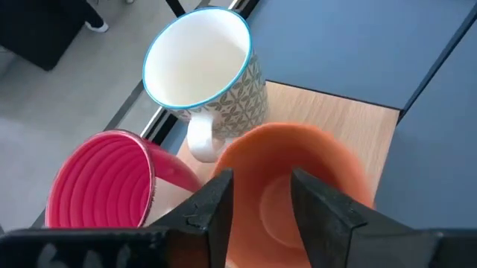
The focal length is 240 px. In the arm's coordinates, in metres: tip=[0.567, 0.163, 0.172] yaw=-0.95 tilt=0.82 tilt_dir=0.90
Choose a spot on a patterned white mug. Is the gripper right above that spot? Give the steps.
Patterned white mug: at (201, 67)
Spot straight below the gripper: (295, 216)
Offset right in the picture ≈ -0.040 m
Offset up in the picture ≈ 0.080 m
Picture right, in the arm's axes = (cos(yaw), sin(yaw)) = (cos(-0.95), sin(-0.95)) = (0.582, -0.813)
Picture up, in the arm's axes = (-sin(yaw), cos(yaw)) = (0.813, 0.582)
Move = offset right × picture right + offset up × picture up = -0.040 × (0.582, -0.813) + 0.080 × (0.813, 0.582) = (0.042, 0.079) m
New position = tip + move = (0.567, 0.163) + (0.042, 0.079) = (0.609, 0.242) m
Length of the move = √(0.042² + 0.079²) = 0.089 m
Lined up (within 0.02 m)? 0.089 ≥ 0.02, so no
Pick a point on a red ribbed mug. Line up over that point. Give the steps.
Red ribbed mug: at (100, 179)
Spot straight below the gripper: (295, 216)
Offset right in the picture ≈ -0.131 m
Offset up in the picture ≈ 0.018 m
Picture right, in the arm's axes = (cos(yaw), sin(yaw)) = (cos(-0.95), sin(-0.95)) = (0.582, -0.813)
Picture up, in the arm's axes = (-sin(yaw), cos(yaw)) = (0.813, 0.582)
Move = offset right × picture right + offset up × picture up = -0.131 × (0.582, -0.813) + 0.018 × (0.813, 0.582) = (-0.062, 0.117) m
New position = tip + move = (0.567, 0.163) + (-0.062, 0.117) = (0.505, 0.280) m
Length of the move = √((-0.062)² + 0.117²) = 0.132 m
Lined up already (within 0.02 m)? 0.132 ≥ 0.02, so no
